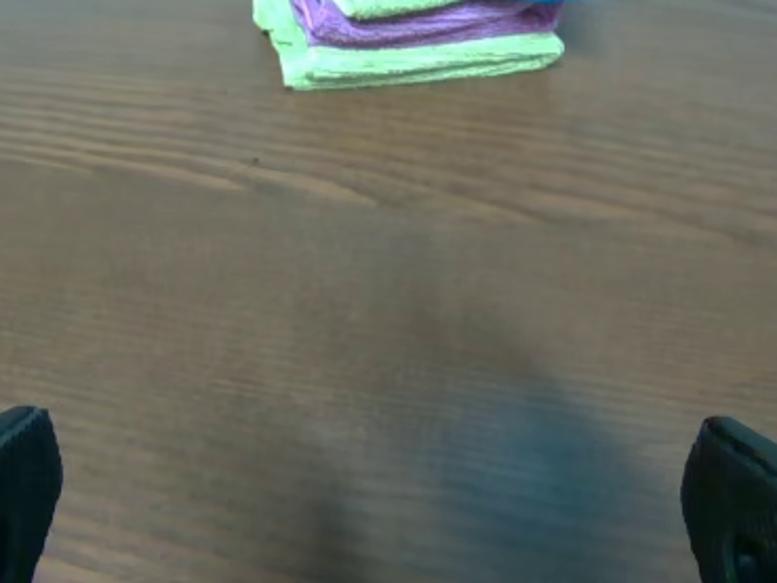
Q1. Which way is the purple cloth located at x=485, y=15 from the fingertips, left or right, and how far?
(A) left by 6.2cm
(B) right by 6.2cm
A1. B

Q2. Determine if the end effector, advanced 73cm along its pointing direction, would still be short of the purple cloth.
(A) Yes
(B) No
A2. B

